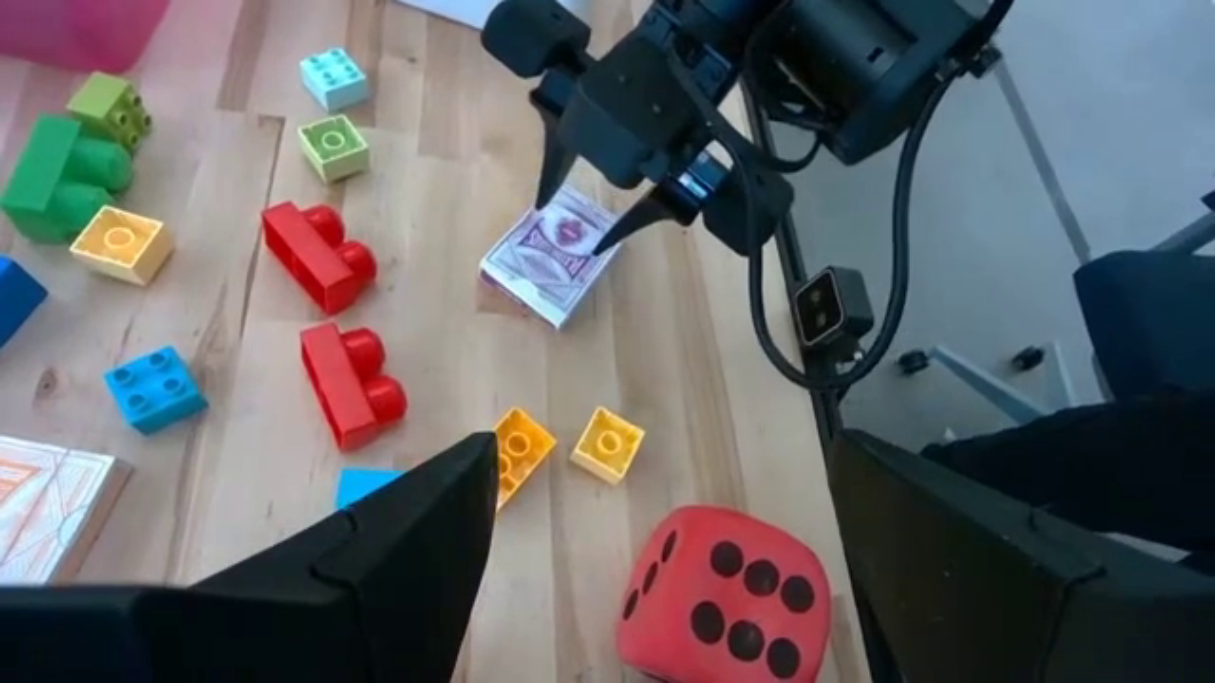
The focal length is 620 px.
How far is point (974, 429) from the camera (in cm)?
154.2
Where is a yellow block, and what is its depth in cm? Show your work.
Location: (124, 243)
Edges: (112, 276), (133, 215)
Size in pixels = sqrt((133 - 112)^2 + (276 - 215)^2) = 65 px
True size: about 3.6 cm
Distance = focal length * true size / size in pixels = 620 * 3.6 / 65 = 34.3 cm
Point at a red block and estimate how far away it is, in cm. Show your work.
Location: (361, 395)
Edges: (328, 322), (377, 433)
Size in pixels = sqrt((377 - 328)^2 + (433 - 322)^2) = 121 px
True size: about 6.6 cm
Distance = focal length * true size / size in pixels = 620 * 6.6 / 121 = 33.8 cm
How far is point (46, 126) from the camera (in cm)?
33.8
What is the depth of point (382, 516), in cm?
7.2
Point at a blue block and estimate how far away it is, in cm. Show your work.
Location: (154, 387)
Edges: (139, 358), (171, 421)
Size in pixels = sqrt((171 - 139)^2 + (421 - 358)^2) = 71 px
True size: about 3.5 cm
Distance = focal length * true size / size in pixels = 620 * 3.5 / 71 = 30.6 cm
